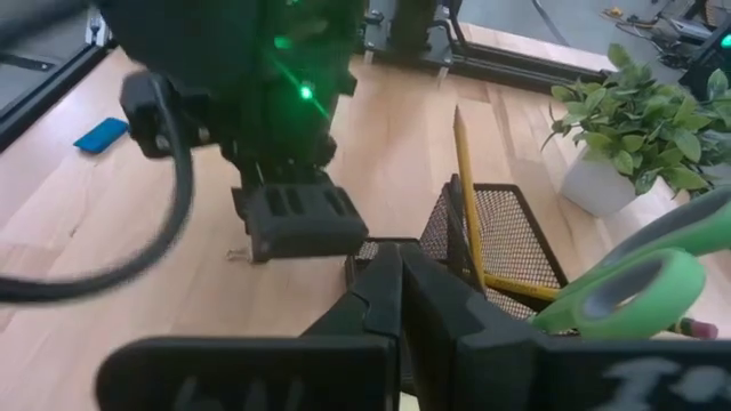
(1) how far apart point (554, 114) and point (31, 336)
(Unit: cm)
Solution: 58.4 centimeters or so.
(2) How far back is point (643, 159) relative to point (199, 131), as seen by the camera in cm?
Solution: Point (643, 159) is 12.5 centimeters farther back.
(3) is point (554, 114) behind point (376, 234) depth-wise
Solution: Yes
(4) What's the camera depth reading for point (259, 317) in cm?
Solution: 25.5 centimeters or so.
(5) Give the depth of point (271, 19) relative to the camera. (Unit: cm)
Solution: Somewhere near 12.3 centimeters.
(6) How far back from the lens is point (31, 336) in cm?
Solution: Point (31, 336) sits about 22.1 centimeters away.
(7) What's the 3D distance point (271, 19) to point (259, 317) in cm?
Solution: I'd say 19.6 centimeters.
